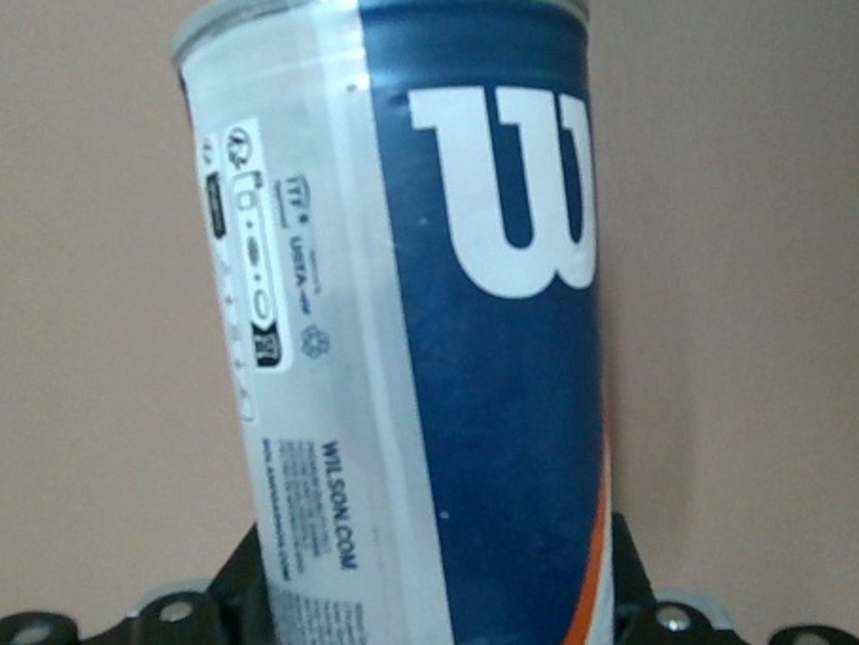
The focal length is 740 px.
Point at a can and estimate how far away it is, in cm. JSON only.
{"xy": [390, 106], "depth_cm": 10.1}
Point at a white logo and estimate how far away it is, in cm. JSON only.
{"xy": [508, 271], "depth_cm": 10.8}
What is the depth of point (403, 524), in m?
0.107
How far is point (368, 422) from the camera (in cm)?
10.6
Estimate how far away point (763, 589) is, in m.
0.259
